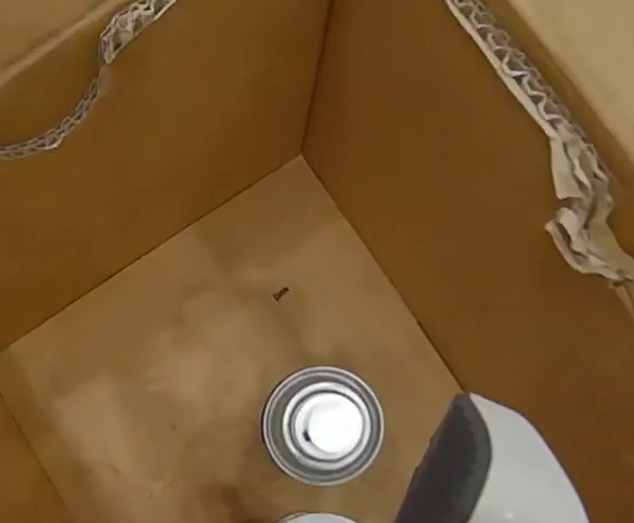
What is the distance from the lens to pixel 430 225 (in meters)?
0.234

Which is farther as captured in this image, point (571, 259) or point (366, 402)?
point (366, 402)

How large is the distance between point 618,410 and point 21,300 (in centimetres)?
25.6

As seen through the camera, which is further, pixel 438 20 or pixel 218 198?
pixel 218 198

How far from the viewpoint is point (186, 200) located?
0.272 m

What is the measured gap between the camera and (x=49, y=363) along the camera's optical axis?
10.44 inches

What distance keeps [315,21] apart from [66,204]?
12.4 centimetres

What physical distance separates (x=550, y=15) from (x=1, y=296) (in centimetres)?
23.5

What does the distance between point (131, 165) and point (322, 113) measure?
0.318 ft

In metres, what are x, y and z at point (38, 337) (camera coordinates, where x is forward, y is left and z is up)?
(0.268, 0.156, -0.042)

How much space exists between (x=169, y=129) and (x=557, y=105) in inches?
5.47

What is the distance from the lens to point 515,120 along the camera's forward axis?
167 mm

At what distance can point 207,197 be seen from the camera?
0.284 metres

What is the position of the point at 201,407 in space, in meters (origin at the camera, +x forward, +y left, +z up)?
(0.268, 0.062, -0.080)

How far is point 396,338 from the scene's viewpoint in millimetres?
289

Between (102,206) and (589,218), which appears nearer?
(589,218)

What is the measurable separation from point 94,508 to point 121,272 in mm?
132

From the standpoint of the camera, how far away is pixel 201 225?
0.293 meters

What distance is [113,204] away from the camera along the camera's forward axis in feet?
0.773

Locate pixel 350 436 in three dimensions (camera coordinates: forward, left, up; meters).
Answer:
(0.242, -0.016, -0.084)

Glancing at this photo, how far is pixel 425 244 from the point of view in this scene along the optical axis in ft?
0.806
